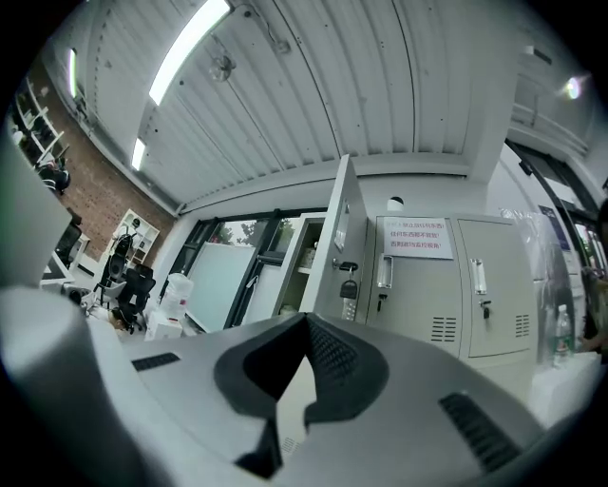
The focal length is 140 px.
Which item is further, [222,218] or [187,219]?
[187,219]

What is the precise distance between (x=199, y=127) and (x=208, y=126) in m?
0.18

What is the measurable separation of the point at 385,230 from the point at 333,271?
0.33 m

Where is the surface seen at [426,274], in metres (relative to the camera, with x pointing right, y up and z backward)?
(0.334, -0.086, -0.331)

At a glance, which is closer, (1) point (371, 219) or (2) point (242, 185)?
(1) point (371, 219)

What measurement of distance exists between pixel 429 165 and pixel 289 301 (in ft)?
4.96

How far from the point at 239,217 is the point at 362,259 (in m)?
2.46

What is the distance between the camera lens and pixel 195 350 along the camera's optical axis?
0.04 metres

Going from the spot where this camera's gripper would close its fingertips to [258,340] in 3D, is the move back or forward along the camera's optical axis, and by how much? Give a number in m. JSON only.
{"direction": "back", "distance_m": 0.044}

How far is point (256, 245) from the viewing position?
6.085 ft

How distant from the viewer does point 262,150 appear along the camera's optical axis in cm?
152.4

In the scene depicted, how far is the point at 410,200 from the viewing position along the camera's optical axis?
0.98 metres

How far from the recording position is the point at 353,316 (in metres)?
0.35

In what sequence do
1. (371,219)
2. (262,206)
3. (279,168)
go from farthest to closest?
(262,206) > (279,168) > (371,219)

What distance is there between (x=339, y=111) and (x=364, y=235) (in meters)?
1.24

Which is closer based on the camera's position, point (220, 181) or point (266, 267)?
point (266, 267)

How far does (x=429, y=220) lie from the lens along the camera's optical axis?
39.7 cm

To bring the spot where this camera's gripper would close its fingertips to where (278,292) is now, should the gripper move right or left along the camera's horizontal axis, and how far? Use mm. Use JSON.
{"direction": "left", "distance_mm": 92}

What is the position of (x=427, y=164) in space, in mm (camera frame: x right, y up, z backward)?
(1045, 693, -940)

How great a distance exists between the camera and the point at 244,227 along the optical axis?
2.23 meters

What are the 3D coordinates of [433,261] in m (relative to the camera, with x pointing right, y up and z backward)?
(0.368, -0.051, -0.337)

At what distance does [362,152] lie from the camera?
125.4 centimetres

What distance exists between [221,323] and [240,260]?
843 millimetres

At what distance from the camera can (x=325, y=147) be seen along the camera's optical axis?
1337mm

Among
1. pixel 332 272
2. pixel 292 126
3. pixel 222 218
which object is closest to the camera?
pixel 332 272

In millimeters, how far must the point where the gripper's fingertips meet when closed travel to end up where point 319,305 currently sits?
89

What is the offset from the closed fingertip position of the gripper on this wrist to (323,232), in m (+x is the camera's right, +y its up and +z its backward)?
(0.034, 0.071, -0.123)
